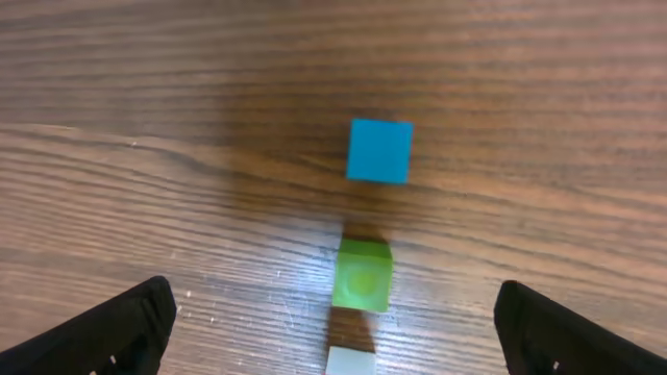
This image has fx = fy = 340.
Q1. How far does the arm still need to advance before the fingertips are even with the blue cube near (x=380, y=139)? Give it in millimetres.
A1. 72 mm from the fingertips.

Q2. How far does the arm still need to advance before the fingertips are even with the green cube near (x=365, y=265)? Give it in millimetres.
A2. 51 mm from the fingertips.

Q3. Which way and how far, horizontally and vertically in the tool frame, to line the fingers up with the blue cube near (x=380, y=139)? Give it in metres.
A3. The alignment correction needed for the blue cube near (x=380, y=139) in the end effector's frame is 0.020 m to the right and 0.022 m up.

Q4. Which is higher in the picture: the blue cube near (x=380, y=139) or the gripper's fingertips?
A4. In the picture, the blue cube near (x=380, y=139) appears higher than the gripper's fingertips.

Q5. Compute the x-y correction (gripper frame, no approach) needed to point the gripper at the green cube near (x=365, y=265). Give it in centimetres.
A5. It's 1.4 cm to the right and 3.2 cm down.

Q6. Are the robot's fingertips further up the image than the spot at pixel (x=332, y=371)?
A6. Yes.

